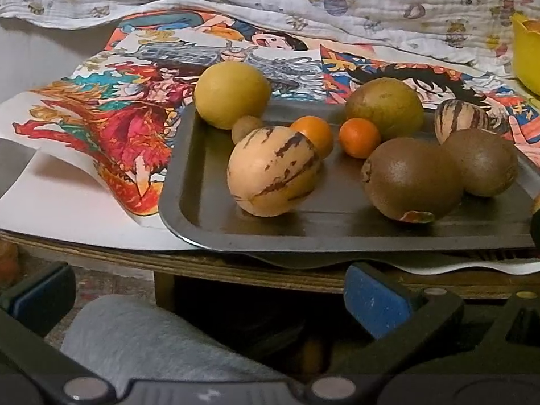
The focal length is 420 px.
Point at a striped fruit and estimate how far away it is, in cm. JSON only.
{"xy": [273, 168], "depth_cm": 22.1}
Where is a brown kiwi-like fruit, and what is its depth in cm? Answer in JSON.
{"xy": [485, 160], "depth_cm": 25.3}
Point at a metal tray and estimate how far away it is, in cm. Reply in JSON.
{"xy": [337, 219], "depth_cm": 25.3}
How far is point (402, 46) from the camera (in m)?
0.595
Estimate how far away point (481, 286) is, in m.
0.210
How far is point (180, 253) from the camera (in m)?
0.233
